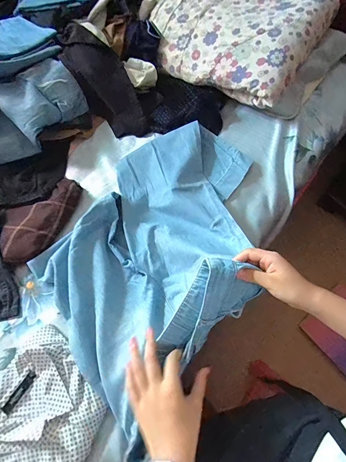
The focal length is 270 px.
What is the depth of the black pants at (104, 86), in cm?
81.8
